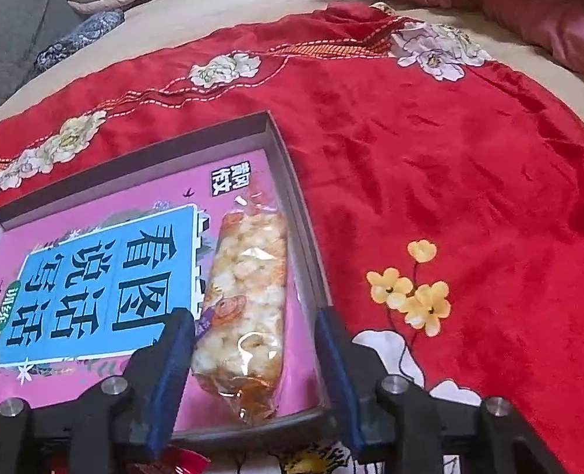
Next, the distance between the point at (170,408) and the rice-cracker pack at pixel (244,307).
That's roughly 5.0 cm.
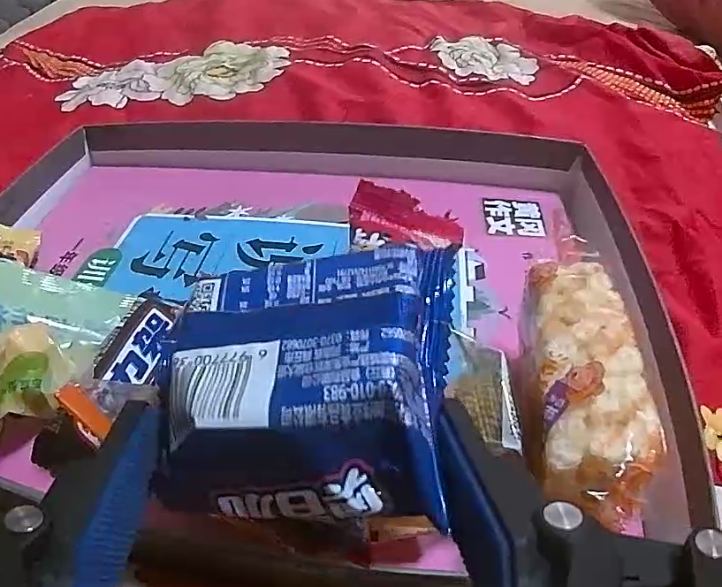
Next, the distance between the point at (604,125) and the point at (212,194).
That's roughly 26.9 cm.
